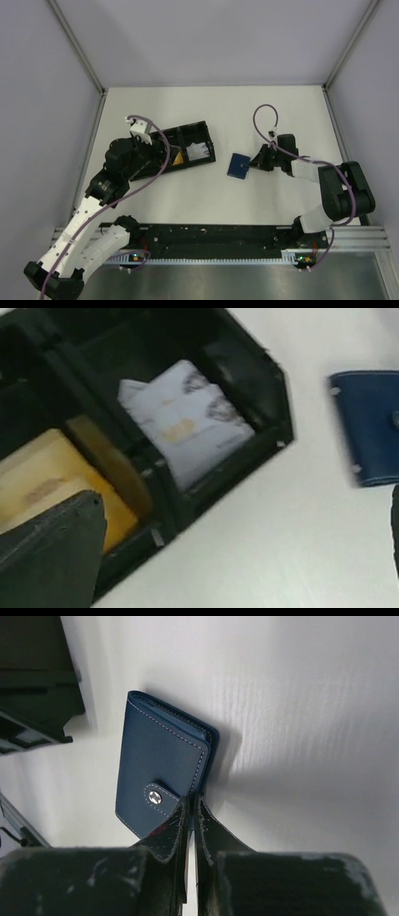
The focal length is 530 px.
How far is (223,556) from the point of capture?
1.313ft

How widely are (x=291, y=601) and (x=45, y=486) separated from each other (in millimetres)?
197

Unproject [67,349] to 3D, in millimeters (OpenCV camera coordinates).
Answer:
(-84, -70, 344)

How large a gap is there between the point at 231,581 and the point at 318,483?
0.363 ft

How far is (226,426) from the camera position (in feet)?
1.39

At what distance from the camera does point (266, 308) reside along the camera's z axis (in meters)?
0.49

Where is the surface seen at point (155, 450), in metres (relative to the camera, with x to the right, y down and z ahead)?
(-0.027, -0.005, 0.333)

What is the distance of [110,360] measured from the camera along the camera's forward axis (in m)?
0.43

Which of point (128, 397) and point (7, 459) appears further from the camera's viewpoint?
point (128, 397)

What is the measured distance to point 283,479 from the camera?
0.43 metres

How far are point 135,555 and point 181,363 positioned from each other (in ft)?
0.54

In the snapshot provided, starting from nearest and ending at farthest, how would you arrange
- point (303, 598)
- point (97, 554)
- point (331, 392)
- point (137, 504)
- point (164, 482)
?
point (97, 554), point (164, 482), point (137, 504), point (303, 598), point (331, 392)

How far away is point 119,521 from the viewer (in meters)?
0.38

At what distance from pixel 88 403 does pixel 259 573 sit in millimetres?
179

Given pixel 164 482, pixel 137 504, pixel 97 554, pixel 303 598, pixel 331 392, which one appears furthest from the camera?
pixel 331 392

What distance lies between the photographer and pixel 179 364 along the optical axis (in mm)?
430

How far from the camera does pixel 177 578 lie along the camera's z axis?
0.39 m

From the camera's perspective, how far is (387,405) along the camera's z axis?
18.17 inches

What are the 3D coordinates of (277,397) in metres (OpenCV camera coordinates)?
(0.058, -0.045, 0.386)

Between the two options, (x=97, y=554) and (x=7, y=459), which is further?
(x=7, y=459)

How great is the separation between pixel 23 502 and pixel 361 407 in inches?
11.18

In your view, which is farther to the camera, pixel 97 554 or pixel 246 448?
pixel 246 448

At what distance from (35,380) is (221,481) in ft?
0.49
